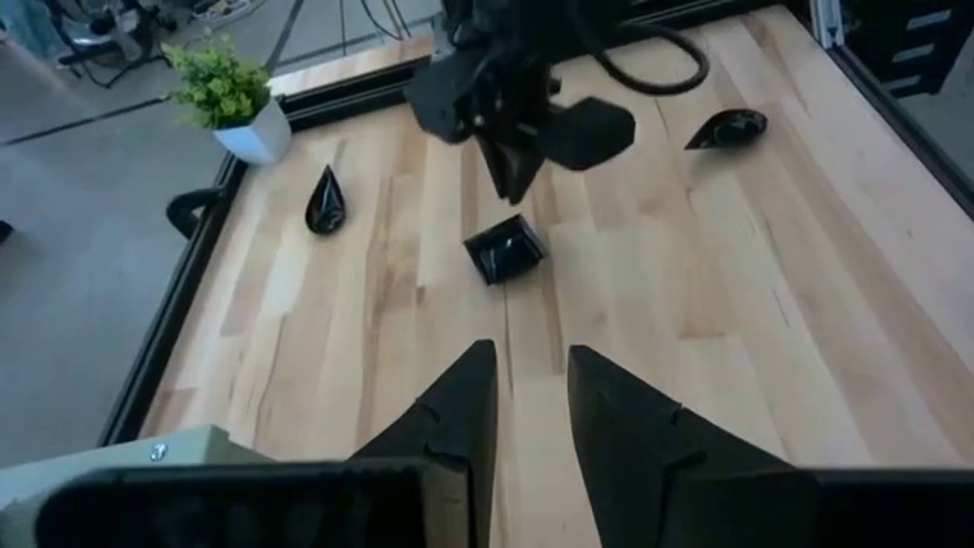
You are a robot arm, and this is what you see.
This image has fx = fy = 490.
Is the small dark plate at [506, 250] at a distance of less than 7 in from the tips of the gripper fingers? no
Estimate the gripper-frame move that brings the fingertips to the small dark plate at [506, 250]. 0.1 in right / 2.9 in down / 13.3 in forward
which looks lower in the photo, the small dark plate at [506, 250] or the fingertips the fingertips
